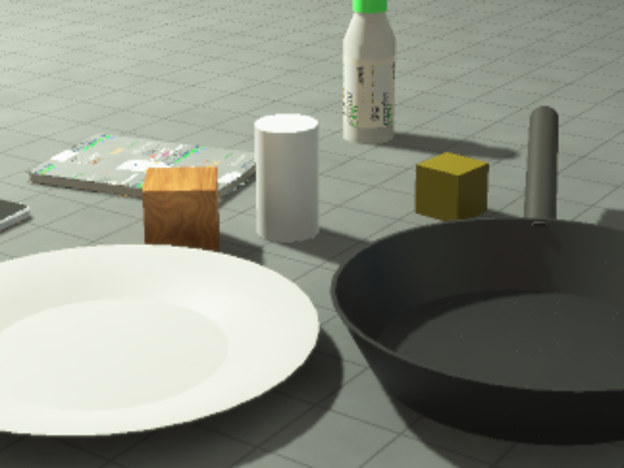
the surface at (480, 47) distance from lens: 1500 millimetres
the cube at (451, 187) z distance from camera: 966 millimetres
deeper object, the cylinder at (286, 178) vs the bottle at (368, 72): the bottle
the book at (128, 162) / the cylinder at (286, 178) distance: 214 millimetres
the cube at (451, 187) → the bottle at (368, 72) length: 208 millimetres
depth to the surface at (505, 114): 1244 millimetres
the book at (128, 162) depth: 1084 millimetres
the surface at (85, 230) range from camera: 966 millimetres
